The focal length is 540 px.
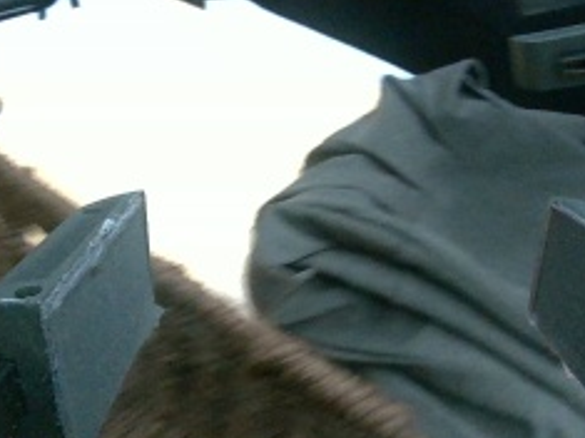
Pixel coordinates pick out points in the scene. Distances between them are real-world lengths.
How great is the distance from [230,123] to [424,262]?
223mm

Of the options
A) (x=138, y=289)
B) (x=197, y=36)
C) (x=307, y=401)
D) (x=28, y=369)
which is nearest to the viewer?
(x=28, y=369)

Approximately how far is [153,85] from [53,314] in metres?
0.406

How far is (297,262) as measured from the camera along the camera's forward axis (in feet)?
0.794

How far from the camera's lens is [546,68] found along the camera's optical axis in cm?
22.5

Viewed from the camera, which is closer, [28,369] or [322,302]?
[28,369]

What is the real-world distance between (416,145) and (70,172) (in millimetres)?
232

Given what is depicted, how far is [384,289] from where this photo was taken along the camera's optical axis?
250 mm

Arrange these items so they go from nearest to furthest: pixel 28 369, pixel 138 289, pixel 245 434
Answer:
1. pixel 28 369
2. pixel 138 289
3. pixel 245 434

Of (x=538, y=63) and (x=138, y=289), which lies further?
(x=538, y=63)

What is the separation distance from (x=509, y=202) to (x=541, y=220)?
2.2cm

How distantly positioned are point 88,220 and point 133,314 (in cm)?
1.9

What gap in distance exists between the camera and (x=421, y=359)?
248mm

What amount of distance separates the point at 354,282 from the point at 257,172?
0.503ft

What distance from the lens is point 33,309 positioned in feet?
0.218

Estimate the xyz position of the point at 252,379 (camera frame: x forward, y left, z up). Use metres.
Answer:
(0.160, 0.012, -0.047)

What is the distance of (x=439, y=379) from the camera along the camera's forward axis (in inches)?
9.76

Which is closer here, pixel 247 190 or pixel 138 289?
pixel 138 289

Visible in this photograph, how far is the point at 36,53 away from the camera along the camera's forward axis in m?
0.468

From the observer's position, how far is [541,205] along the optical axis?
0.343m

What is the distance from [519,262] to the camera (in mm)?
315

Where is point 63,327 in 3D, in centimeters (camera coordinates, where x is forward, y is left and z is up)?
(7.2, 3.0, -1.4)

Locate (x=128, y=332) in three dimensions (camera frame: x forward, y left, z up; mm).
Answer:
(93, 28, -19)
